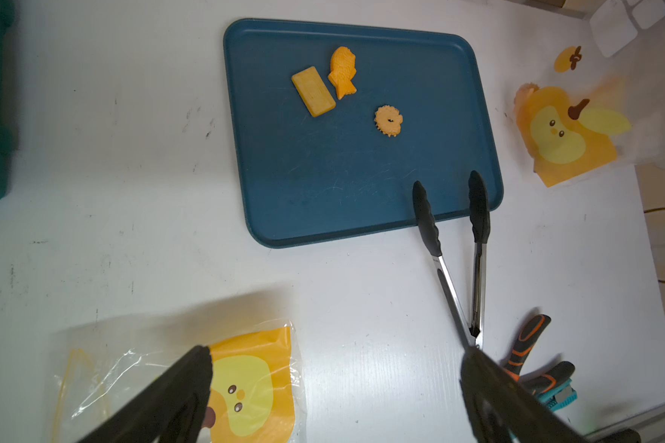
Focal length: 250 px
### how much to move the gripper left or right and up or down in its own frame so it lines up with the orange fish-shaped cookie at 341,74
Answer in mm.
The gripper should go 7 mm to the right and 93 mm up.

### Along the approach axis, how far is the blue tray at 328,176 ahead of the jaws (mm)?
246 mm more.

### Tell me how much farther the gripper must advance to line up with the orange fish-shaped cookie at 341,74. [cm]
Roughly 31.1 cm.

